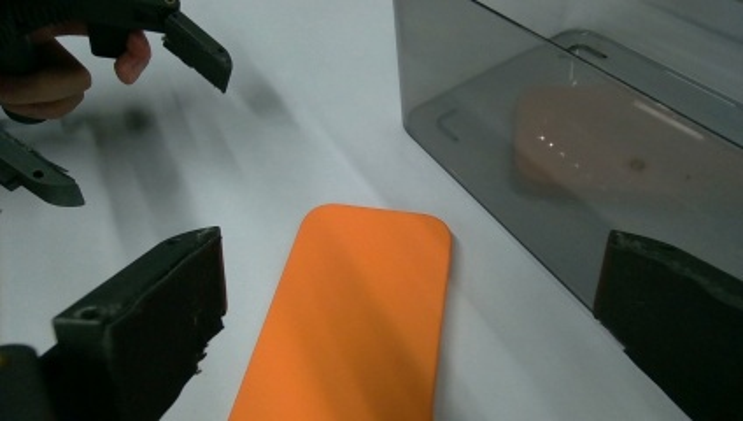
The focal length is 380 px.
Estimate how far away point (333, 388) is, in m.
0.14
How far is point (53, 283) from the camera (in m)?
0.20
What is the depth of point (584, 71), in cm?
10.8
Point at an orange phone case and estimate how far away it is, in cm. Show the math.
Location: (344, 362)
Edge pixels: (269, 310), (441, 330)
Span in the image = sqrt((441 - 269)**2 + (330 - 310)**2) = 173 px
Real span ~ 7.4 cm
Depth = focal length * real span / span in the image = 380 * 7.4 / 173 = 16.3 cm
